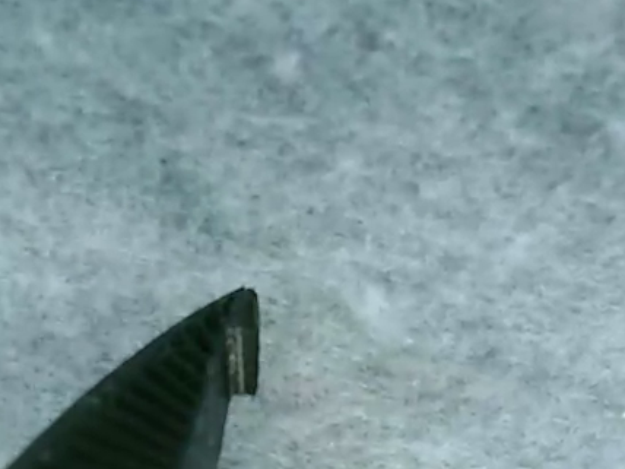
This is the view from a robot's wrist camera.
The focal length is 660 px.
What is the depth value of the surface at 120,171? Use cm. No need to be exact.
About 12 cm.
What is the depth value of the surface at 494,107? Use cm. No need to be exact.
About 11 cm.
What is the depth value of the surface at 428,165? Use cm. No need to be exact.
About 12 cm.
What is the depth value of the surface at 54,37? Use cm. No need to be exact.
About 11 cm.
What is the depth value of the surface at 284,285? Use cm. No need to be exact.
About 14 cm.
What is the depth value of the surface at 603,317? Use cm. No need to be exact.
About 14 cm.
